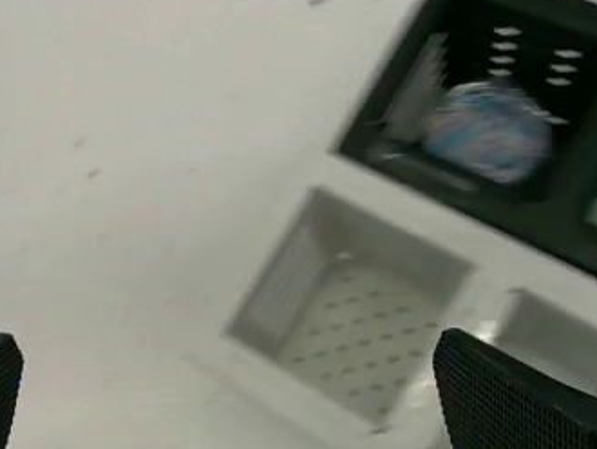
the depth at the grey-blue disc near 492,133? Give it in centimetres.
35.0 centimetres.
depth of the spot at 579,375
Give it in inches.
12.0 inches.
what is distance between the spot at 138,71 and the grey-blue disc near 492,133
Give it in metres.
0.259 metres.
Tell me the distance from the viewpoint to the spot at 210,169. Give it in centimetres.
46.1 centimetres.
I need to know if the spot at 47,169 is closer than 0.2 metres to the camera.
No.
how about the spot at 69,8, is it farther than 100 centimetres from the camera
No.
